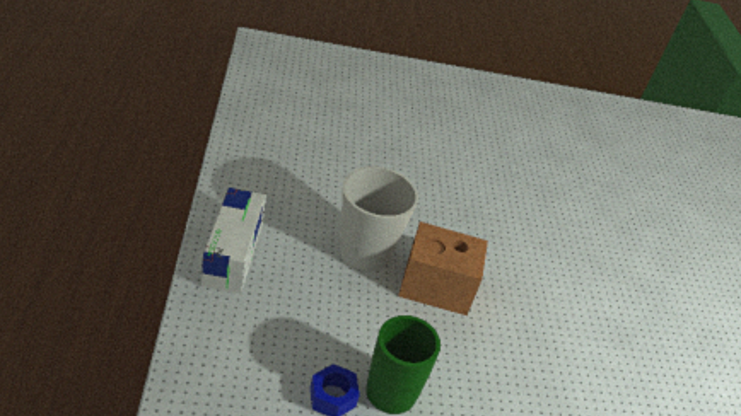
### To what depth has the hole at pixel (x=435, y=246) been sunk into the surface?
about 3 mm

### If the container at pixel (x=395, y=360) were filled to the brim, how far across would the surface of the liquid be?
about 46 mm

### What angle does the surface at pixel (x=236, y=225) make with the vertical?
about 90 degrees

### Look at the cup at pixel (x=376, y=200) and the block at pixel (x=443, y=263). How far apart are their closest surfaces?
about 12 mm

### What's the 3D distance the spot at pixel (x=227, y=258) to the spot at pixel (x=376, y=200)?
about 173 mm

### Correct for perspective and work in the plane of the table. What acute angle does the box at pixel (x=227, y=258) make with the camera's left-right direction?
about 84 degrees

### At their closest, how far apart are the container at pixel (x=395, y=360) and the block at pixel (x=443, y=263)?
about 88 mm

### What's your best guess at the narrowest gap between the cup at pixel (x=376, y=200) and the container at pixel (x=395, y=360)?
about 109 mm

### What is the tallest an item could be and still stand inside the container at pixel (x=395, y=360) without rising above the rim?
about 69 mm

